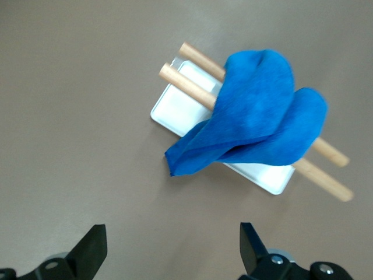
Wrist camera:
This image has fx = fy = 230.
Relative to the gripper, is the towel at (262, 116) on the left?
nope
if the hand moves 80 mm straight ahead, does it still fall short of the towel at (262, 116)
nope
